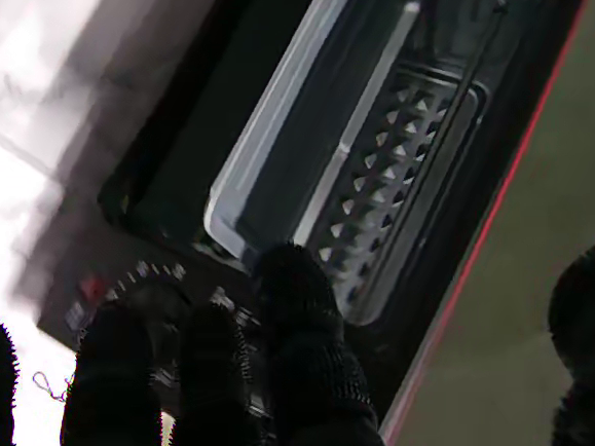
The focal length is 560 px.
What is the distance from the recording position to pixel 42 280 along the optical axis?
0.987ft

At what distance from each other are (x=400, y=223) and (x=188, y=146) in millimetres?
194

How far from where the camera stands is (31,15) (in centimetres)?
22.2

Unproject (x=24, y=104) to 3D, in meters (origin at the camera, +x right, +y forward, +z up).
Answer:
(-0.123, 0.237, 0.054)

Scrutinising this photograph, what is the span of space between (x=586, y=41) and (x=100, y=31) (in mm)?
714

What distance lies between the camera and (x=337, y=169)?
46.9cm

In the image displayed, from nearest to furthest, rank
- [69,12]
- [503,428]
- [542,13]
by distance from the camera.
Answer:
[69,12]
[542,13]
[503,428]

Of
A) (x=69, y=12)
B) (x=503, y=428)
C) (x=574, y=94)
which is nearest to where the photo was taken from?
(x=69, y=12)

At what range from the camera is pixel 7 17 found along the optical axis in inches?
8.34

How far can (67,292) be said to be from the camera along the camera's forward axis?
0.273 meters

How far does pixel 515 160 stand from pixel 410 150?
197 millimetres

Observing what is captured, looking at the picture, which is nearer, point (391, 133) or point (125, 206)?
point (125, 206)

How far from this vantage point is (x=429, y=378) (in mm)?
658

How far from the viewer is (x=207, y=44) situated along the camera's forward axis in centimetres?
30.7

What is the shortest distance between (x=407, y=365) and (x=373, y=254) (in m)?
0.208

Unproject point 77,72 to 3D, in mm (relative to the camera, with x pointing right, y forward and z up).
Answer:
(-108, 261, 74)

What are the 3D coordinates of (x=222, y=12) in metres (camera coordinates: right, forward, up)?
(-0.043, 0.310, 0.118)

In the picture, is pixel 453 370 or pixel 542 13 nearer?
pixel 542 13

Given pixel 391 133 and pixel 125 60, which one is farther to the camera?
pixel 391 133

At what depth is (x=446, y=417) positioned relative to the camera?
2.096 feet

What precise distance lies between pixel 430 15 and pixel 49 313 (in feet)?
1.065

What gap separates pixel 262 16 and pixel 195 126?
0.078 meters

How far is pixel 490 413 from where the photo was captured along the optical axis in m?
0.635
